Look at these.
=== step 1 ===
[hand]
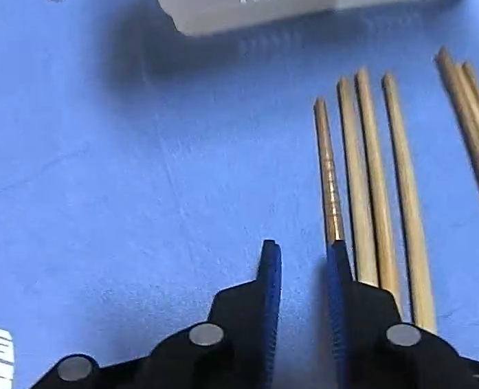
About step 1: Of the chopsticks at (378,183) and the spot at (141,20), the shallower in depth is the chopsticks at (378,183).
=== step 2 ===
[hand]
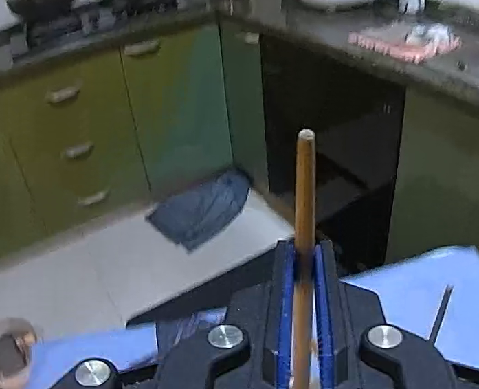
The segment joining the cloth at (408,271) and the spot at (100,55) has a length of 48.5in.
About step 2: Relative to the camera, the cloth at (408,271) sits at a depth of 20.3in.
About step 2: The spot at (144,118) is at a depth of 62.1in.
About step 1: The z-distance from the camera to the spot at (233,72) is 6.2in.
